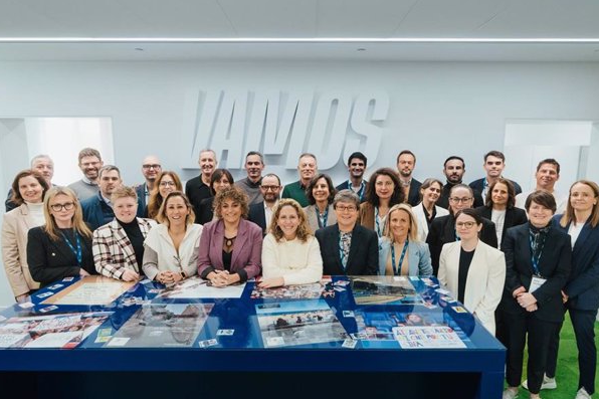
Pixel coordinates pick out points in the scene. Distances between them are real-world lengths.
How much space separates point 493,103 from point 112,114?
4602mm

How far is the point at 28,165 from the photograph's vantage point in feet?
17.0

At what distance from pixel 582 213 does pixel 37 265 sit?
396 centimetres

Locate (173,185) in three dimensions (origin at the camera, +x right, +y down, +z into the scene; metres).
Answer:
(-1.15, -0.13, 3.56)

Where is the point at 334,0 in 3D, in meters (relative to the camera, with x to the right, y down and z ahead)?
(0.23, -1.30, 2.56)

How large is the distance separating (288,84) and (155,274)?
2857 millimetres

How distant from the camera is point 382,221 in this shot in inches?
127

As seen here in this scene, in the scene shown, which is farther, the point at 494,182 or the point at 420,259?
the point at 494,182

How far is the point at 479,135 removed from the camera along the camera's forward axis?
4692 millimetres

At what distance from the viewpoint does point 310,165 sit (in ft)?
12.7

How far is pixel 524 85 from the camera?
15.1 feet

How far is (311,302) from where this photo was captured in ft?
7.08

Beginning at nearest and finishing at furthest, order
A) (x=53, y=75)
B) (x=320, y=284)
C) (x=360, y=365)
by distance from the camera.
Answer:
(x=360, y=365)
(x=320, y=284)
(x=53, y=75)

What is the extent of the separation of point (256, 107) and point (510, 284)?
324cm

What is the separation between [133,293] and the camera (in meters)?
2.31

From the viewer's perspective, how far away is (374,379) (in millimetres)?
2166

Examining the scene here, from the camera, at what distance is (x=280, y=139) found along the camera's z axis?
15.3ft

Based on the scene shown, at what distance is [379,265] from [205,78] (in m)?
3.17

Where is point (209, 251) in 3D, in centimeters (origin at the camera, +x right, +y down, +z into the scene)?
(-63, 37, 275)

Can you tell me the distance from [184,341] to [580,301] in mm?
2841

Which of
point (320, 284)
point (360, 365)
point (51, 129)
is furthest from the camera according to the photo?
point (51, 129)

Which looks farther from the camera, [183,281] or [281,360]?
[183,281]

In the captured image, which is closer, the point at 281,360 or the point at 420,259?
the point at 281,360
